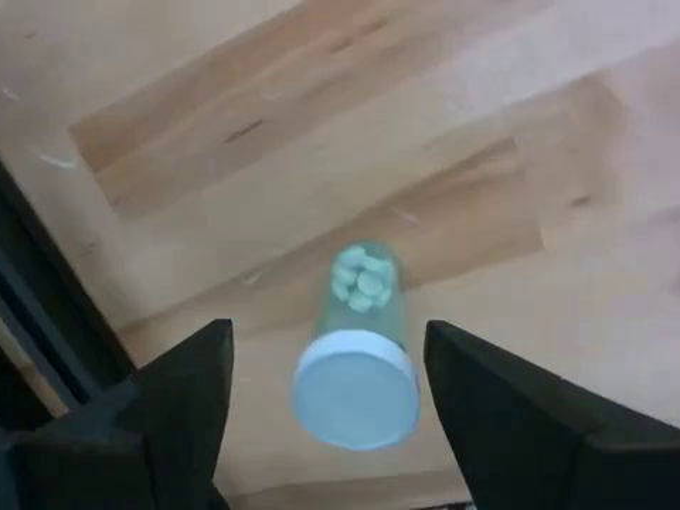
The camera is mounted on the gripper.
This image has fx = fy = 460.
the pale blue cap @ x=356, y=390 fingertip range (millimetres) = 15
